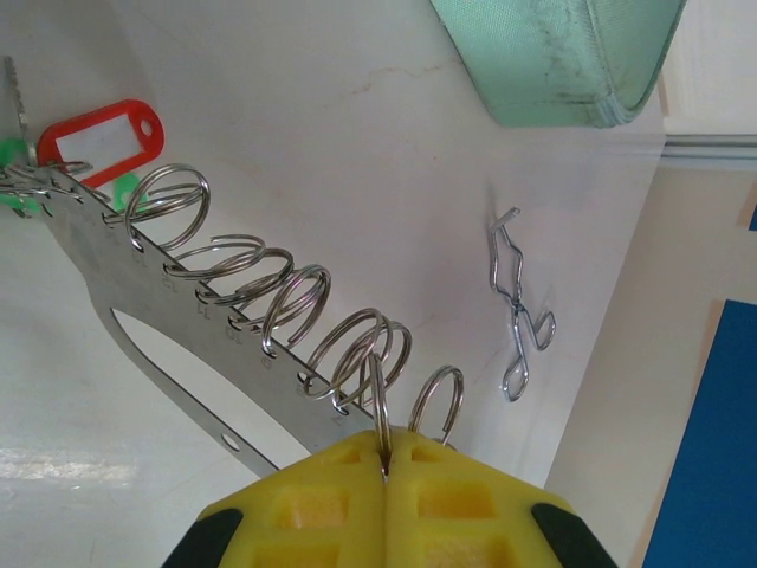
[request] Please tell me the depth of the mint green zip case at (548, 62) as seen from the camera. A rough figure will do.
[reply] 26 cm
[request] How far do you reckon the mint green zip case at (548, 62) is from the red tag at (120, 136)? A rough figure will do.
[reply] 22 cm
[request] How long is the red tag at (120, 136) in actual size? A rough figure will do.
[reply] 4 cm
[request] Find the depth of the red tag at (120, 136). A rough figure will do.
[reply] 17 cm
